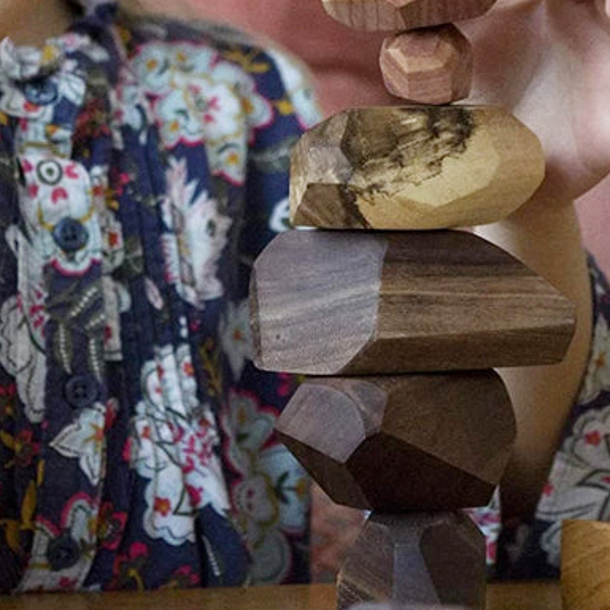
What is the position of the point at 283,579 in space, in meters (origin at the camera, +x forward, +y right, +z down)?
(0.93, -0.01, 0.14)

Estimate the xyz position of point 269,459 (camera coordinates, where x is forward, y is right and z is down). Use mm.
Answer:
(929, -19, 80)

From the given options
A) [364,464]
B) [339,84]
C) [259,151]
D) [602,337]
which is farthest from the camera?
[339,84]

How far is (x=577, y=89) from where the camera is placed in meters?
0.66

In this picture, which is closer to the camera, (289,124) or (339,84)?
(289,124)

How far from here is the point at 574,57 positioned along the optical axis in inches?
26.1

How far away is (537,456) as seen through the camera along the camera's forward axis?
0.79 meters

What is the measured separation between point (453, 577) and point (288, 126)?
0.50 metres

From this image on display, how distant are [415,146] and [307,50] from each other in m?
1.01

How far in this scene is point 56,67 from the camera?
90 centimetres

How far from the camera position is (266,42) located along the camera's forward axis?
1.04 metres

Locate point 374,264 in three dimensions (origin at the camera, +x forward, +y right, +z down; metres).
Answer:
(0.49, 0.02, -0.01)

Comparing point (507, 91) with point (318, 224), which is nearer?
point (318, 224)

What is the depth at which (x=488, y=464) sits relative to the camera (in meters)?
0.51

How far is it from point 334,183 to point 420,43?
59 millimetres

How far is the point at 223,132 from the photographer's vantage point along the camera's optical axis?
95 centimetres

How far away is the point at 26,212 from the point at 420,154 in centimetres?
39

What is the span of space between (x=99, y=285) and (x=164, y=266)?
0.04 metres

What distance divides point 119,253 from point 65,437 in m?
0.10

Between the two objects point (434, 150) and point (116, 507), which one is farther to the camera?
point (116, 507)

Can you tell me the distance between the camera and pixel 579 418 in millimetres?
793

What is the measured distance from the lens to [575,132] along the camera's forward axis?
0.66 metres

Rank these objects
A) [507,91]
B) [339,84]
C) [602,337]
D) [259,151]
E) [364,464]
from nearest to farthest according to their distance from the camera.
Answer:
1. [364,464]
2. [507,91]
3. [602,337]
4. [259,151]
5. [339,84]
